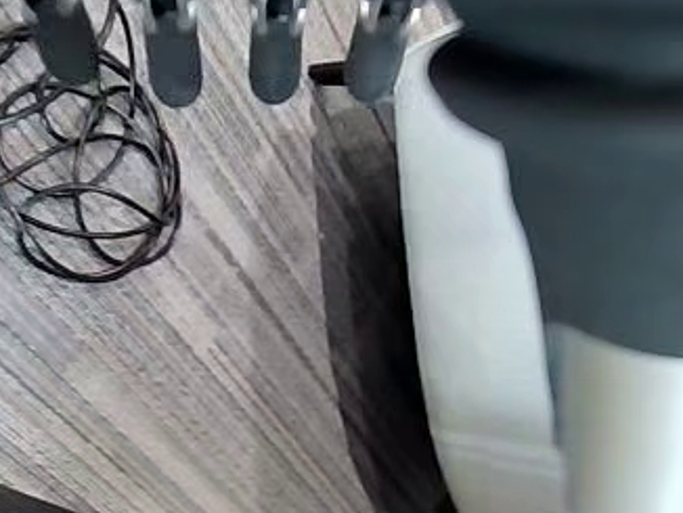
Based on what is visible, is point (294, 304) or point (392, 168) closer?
point (294, 304)

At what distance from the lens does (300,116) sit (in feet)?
2.678

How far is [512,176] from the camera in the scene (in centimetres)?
7.2

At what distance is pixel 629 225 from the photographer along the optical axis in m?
0.066

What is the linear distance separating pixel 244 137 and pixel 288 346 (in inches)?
9.51

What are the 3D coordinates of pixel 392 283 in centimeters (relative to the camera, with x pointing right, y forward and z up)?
(6.9, 95.6, -4.0)

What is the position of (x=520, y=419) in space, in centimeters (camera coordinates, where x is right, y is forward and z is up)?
(16.9, 65.7, -15.9)

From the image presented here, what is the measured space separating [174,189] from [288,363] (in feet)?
0.823

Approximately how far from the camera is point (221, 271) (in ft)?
2.221

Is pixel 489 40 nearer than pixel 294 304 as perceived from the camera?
Yes

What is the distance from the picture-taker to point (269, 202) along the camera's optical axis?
751 mm

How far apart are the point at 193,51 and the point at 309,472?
671 millimetres

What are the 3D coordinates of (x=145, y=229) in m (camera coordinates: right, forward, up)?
(-0.177, 0.576, 0.025)

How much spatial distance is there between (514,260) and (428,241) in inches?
3.50

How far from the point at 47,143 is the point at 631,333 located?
21.08 inches

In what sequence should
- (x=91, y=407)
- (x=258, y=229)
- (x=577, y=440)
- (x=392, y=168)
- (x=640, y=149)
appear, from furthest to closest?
(x=392, y=168) > (x=258, y=229) > (x=91, y=407) > (x=577, y=440) > (x=640, y=149)

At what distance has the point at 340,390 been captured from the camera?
2.708ft

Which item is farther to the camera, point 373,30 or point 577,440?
point 373,30

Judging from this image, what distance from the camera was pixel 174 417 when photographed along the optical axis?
23.77 inches

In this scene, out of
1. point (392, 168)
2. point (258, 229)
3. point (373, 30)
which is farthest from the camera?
point (392, 168)

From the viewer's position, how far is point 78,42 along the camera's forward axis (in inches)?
5.47

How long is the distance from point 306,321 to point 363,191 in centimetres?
22.0

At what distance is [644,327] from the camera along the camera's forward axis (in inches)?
2.78
